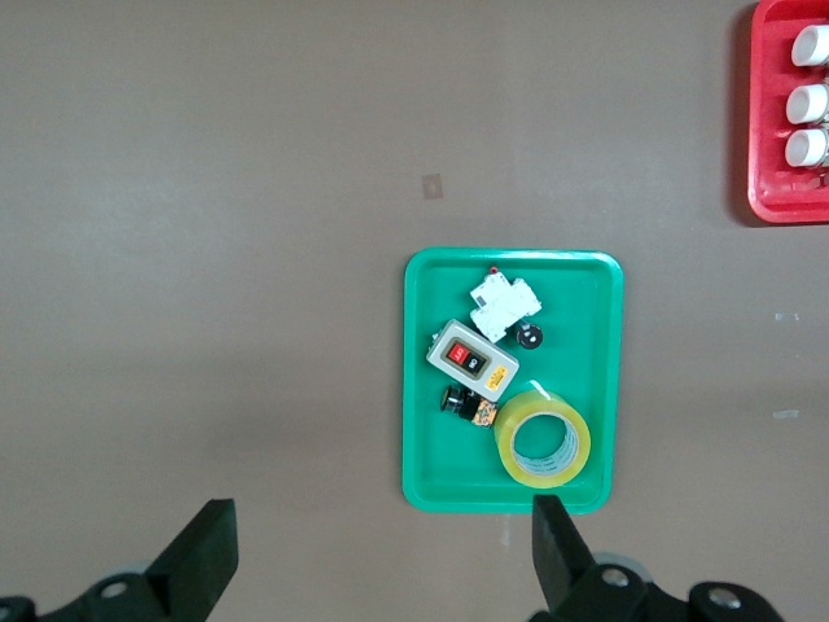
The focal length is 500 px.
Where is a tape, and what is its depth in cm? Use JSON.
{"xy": [548, 472], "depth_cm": 61.7}
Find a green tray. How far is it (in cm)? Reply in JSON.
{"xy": [454, 469], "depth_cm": 65.3}
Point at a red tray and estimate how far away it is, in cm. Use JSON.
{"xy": [784, 193], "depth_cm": 60.8}
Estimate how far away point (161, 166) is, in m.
0.615
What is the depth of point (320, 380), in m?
0.641
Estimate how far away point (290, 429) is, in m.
0.649
